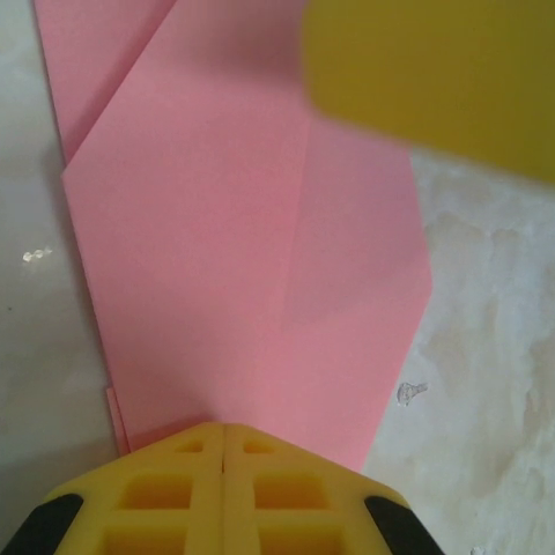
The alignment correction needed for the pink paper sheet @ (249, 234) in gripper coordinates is 0.5 cm to the right and 3.7 cm up.
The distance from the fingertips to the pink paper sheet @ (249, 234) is 4.5 cm.
